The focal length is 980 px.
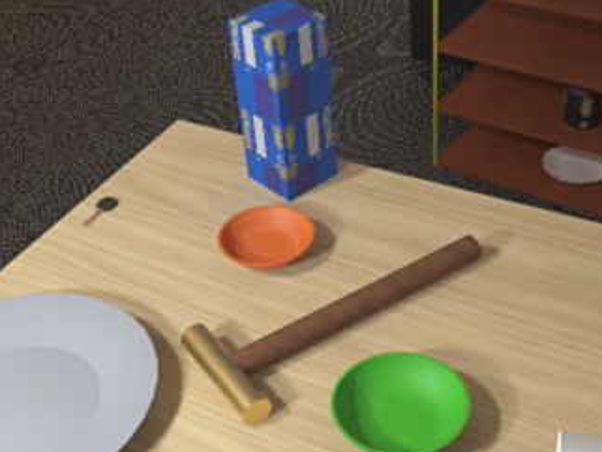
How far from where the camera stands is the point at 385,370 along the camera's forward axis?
0.82 m

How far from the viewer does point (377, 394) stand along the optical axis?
815mm

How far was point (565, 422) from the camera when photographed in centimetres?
78.4

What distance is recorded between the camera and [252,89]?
1.00m

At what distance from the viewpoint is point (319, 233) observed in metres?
1.00

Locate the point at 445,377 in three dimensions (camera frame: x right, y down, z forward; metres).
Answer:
(0.118, 0.123, 0.805)

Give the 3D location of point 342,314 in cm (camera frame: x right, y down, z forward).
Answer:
(3.7, 7.8, 87.1)

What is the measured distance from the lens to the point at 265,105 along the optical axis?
3.256ft

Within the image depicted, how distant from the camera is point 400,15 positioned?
2.87 meters

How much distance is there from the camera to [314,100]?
1002 mm

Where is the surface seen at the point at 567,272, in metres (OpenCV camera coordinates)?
(0.250, 0.044, 0.923)

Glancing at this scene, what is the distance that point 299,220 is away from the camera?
0.99 m
